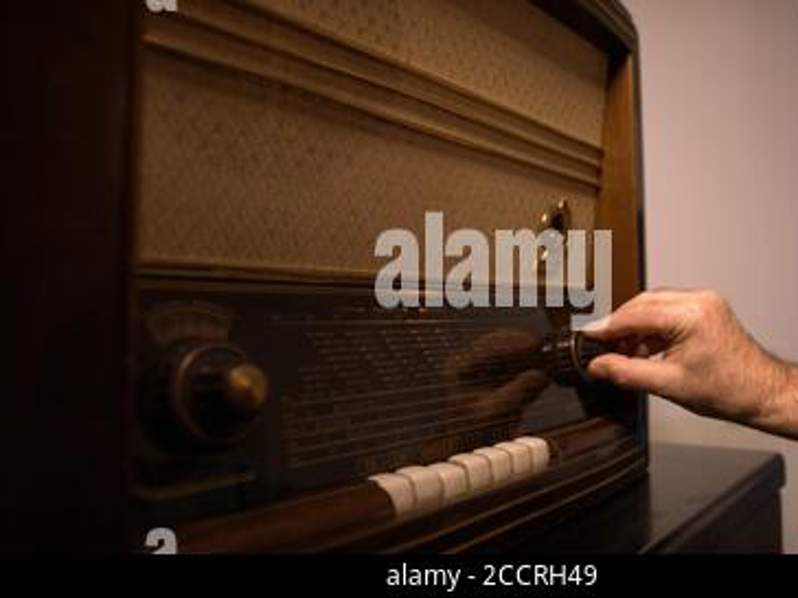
Q: Length of the straight line joining the spot at x=158, y=156 and the radio tuning knob located at x=207, y=395, in cm?
A: 12.2 cm
Q: Length of the straight line joining the speaker grille cloth located at x=308, y=178 and the row of preset buttons located at x=463, y=474, in cm?
A: 20.0 cm
Q: Length of the straight line joining the spot at x=23, y=296 and the spot at x=172, y=49, in cm?
A: 15.5 cm
Q: Depth reading at the radio tuning knob located at x=207, y=395, in cm?
A: 38.1 cm
Q: Range to the row of preset buttons, in cm?
A: 49.6 cm
